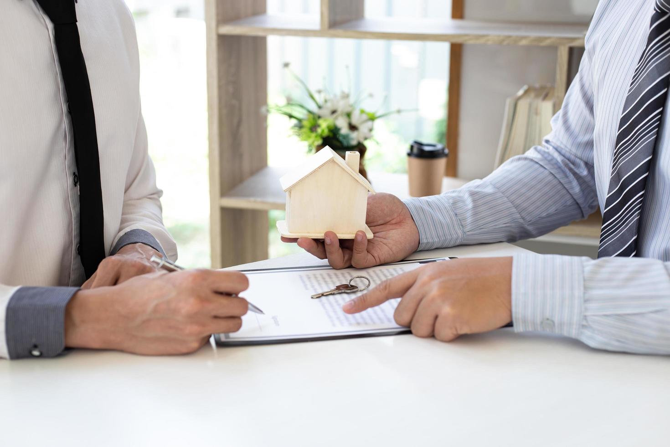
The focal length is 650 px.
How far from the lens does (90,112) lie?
1.02 meters

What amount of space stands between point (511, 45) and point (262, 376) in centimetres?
180

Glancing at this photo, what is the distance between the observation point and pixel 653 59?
1.05 metres

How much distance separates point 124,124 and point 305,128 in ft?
3.44

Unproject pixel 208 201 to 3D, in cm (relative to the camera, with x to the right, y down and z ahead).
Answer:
(-78, -13, 402)

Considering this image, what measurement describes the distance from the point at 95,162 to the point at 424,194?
123cm

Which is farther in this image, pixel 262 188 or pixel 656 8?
pixel 262 188

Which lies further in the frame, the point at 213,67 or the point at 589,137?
the point at 213,67

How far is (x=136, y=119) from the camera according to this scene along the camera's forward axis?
1168mm

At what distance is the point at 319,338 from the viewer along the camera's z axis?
0.83 metres

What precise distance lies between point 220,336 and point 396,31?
4.50ft

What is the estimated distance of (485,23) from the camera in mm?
2152

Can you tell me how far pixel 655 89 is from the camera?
1040 millimetres

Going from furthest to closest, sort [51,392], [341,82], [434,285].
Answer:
[341,82] → [434,285] → [51,392]

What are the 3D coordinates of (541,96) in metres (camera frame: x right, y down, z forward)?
(0.64, -0.39, 2.04)

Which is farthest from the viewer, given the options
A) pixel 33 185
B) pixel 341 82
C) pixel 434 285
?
pixel 341 82

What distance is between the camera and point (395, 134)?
3.25 metres

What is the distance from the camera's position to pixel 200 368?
762 mm

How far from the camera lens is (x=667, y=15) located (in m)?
1.03

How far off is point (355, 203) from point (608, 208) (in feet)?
1.37

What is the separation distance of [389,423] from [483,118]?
1.81 m

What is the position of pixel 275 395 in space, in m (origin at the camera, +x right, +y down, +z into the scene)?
(-0.06, 0.19, 0.71)

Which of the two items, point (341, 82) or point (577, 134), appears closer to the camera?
point (577, 134)
